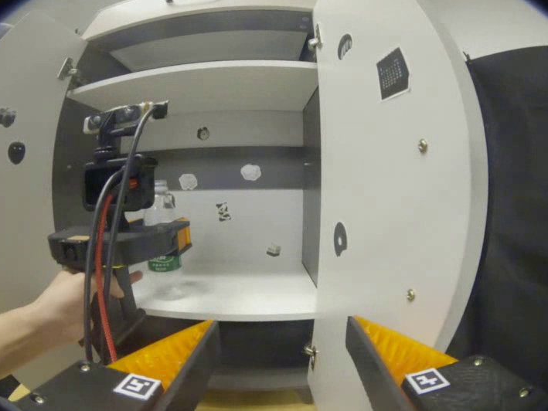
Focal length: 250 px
(1) Let me know the depth of the point at (318, 382).
1) 1.224 m
2) 0.157 m
3) 0.312 m
4) 0.618 m
Solution: 3)
(2) Which has the lower depth value, the point at (277, 290) or the point at (447, 294)?
1) the point at (447, 294)
2) the point at (277, 290)
Solution: 1)
(3) what depth is the point at (373, 134) at
1) 0.183 m
2) 0.368 m
3) 0.091 m
4) 0.045 m
Solution: 1)
